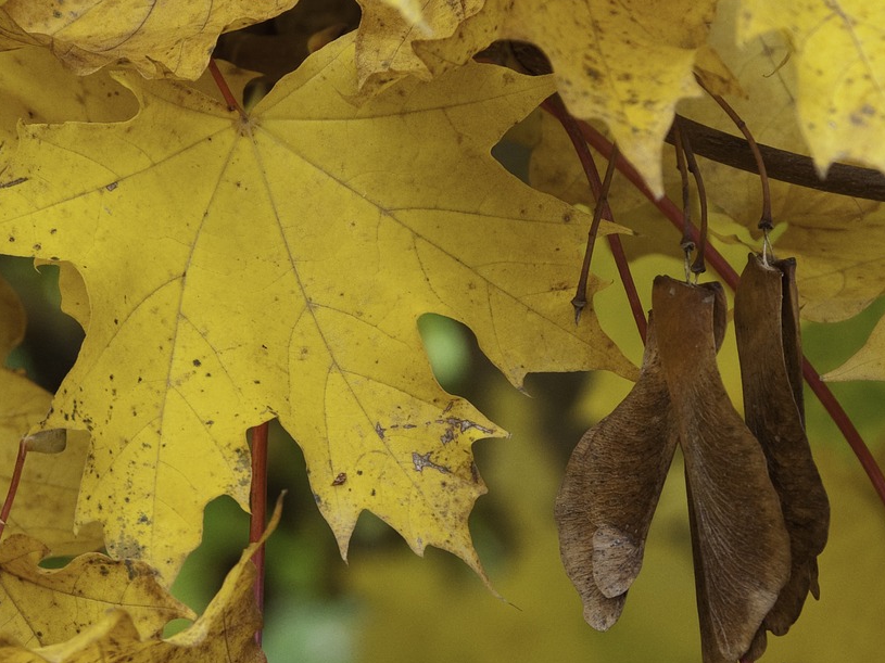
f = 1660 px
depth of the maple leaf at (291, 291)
20.8 cm.
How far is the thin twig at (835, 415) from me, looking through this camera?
22.9 cm.
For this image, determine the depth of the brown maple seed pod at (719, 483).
19.5 cm.
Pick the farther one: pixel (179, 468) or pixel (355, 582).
Pixel (355, 582).
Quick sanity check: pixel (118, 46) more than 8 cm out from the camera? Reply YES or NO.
YES.
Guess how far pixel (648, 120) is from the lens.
16.5 cm.
